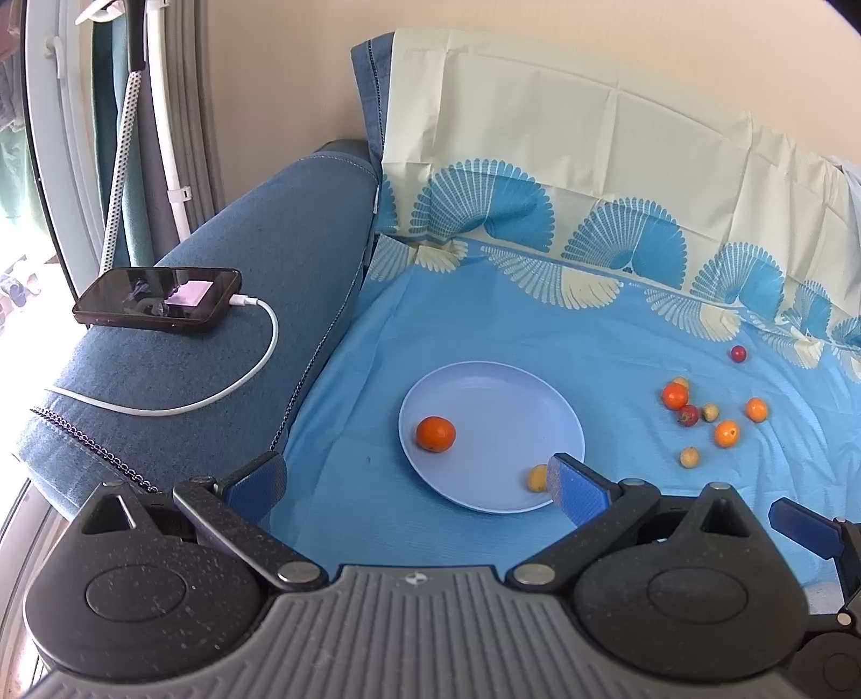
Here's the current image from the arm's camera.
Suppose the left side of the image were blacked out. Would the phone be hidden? Yes.
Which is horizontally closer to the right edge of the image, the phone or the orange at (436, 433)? The orange.
